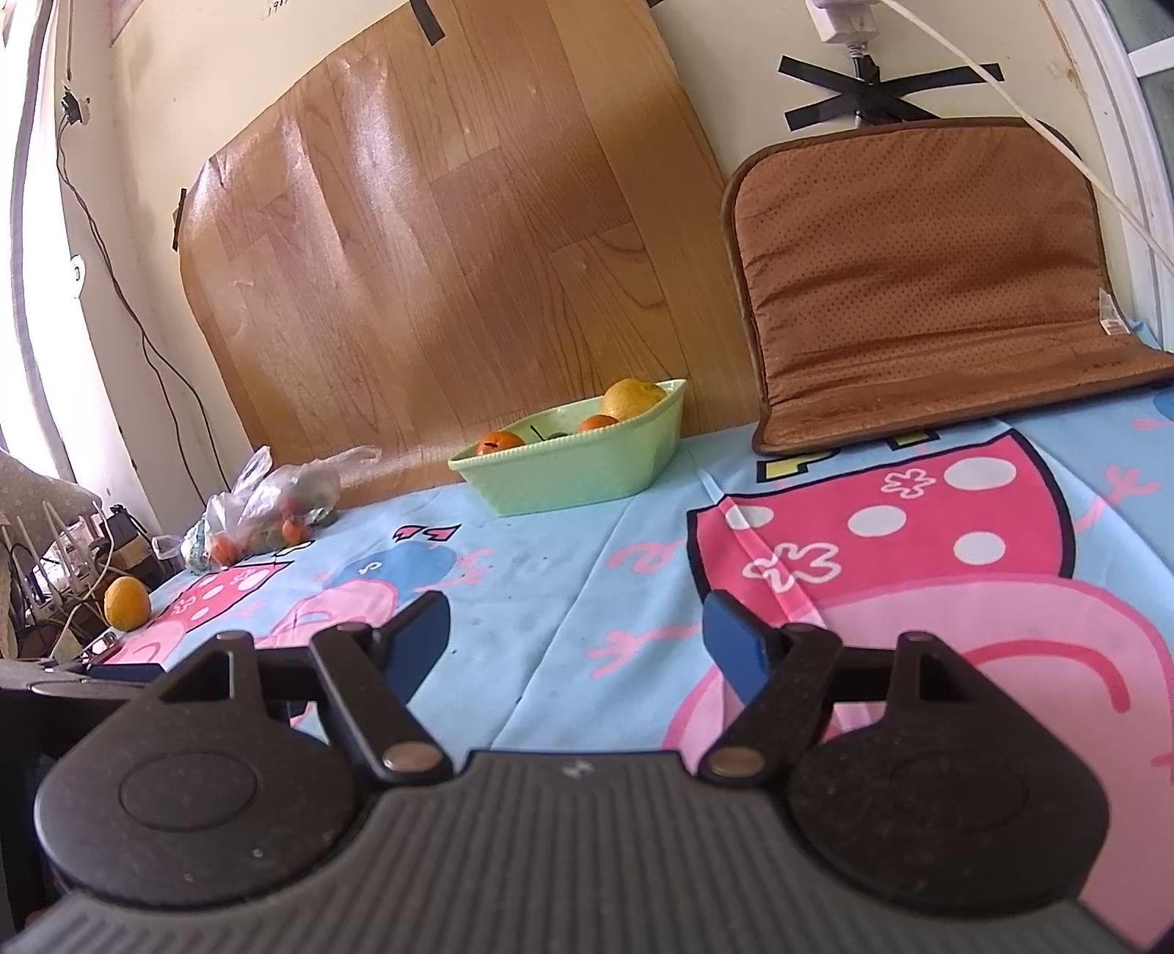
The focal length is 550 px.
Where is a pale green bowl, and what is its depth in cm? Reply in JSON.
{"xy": [613, 461], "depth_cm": 36.5}
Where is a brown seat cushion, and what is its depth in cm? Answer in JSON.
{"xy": [919, 273], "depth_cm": 37.4}
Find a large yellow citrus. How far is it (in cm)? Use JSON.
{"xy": [629, 395], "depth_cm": 44.8}
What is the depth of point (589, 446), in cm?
36.2
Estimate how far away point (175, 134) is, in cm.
58.3
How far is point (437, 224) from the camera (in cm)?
50.6
